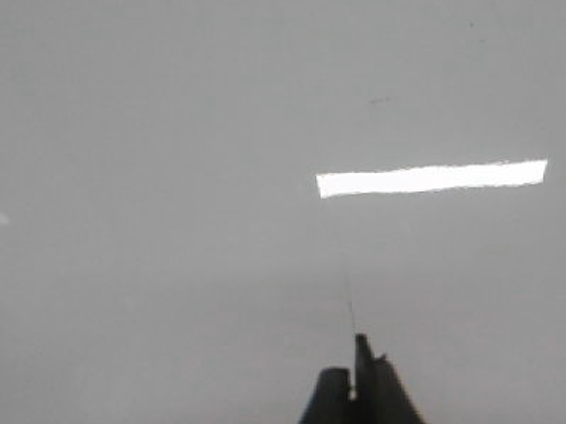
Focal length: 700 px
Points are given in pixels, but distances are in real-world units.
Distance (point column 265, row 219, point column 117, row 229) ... 2.7 inches.
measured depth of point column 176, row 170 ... 12.7 inches.
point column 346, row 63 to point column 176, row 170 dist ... 3.6 inches.
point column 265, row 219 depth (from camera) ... 12.5 inches.
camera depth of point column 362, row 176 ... 12.3 inches.
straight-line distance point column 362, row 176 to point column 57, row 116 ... 5.6 inches.
